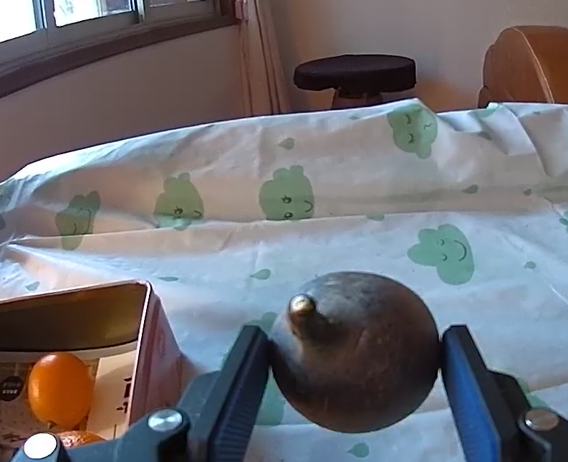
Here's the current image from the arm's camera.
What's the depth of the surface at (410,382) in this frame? approx. 10.1 cm
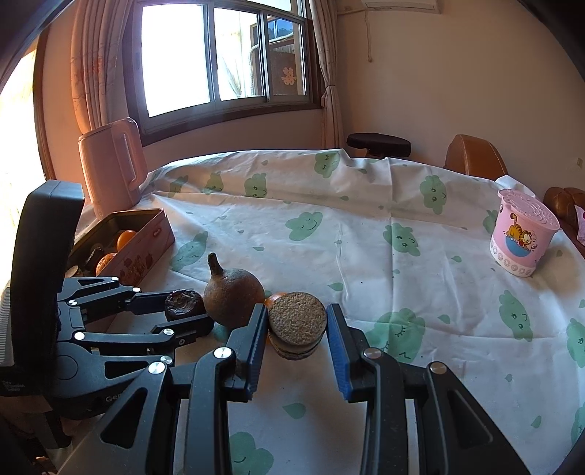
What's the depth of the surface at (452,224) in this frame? approx. 26.4 cm
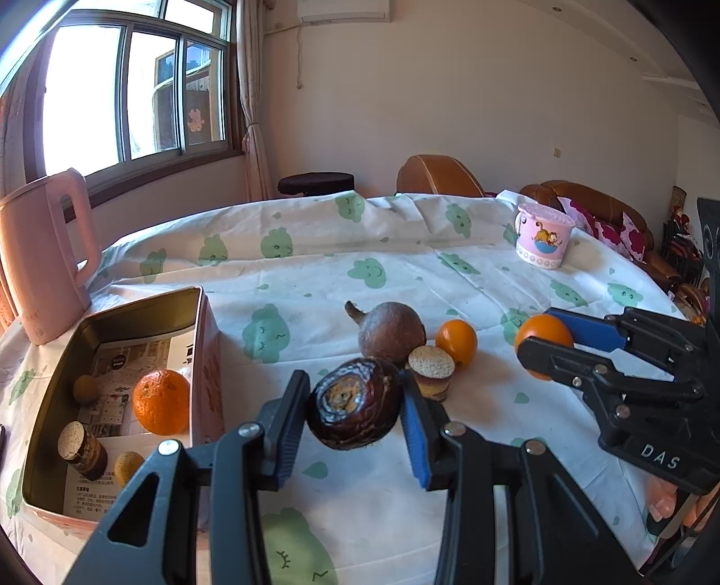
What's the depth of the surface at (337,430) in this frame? approx. 9.2 cm
